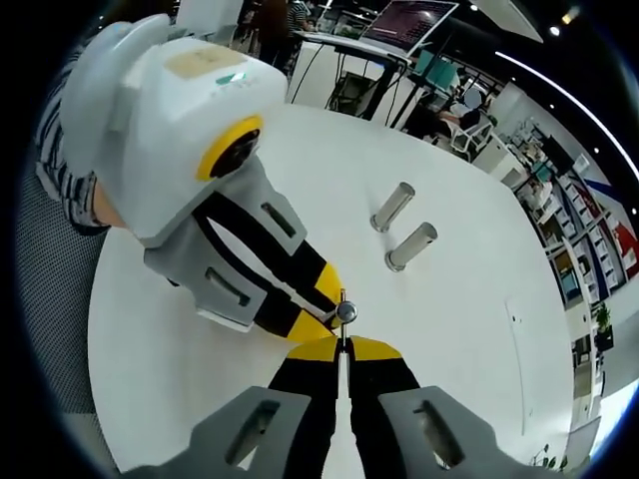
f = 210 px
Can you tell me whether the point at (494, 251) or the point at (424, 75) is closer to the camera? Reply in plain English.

Closer: the point at (494, 251)

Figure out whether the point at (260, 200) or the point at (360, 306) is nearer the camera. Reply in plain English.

It's the point at (260, 200).

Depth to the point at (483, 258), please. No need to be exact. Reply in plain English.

It's about 30 centimetres away.

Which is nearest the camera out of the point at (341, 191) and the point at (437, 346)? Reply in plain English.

The point at (437, 346) is nearer the lens.

